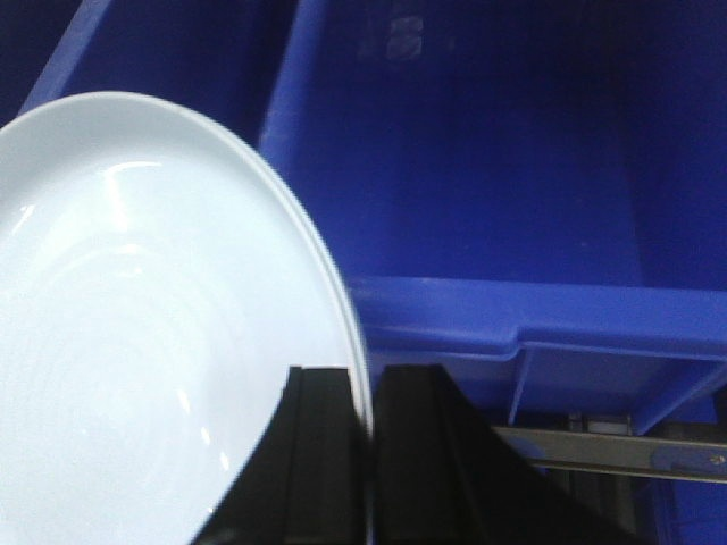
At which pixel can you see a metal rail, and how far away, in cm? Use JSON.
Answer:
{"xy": [602, 450], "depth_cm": 31.5}

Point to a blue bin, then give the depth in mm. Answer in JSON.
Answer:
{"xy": [510, 204], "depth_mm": 422}

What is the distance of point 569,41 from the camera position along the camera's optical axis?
1.642ft

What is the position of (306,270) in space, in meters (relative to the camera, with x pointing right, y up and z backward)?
(-0.014, -0.004, -0.134)

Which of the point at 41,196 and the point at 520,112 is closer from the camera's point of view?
the point at 41,196

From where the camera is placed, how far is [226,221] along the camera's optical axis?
0.143 m

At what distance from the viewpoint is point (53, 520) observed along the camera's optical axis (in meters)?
0.155

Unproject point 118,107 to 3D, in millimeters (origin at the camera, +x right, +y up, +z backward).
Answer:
(-64, 39, -149)

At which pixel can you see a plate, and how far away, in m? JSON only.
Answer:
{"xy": [135, 330], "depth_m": 0.154}

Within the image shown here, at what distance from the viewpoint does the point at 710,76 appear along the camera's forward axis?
30.0 cm

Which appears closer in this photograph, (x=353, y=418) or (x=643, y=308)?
(x=353, y=418)

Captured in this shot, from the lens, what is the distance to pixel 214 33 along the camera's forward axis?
1.472ft

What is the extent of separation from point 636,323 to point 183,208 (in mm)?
143

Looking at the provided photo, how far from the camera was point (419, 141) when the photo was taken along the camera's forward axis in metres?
0.465

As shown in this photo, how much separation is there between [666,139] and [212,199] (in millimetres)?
318

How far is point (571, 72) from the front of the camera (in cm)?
48.2

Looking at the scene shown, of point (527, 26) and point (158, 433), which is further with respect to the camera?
point (527, 26)

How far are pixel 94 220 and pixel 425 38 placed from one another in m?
0.440

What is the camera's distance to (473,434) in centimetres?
8.7

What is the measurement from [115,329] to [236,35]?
1.289ft
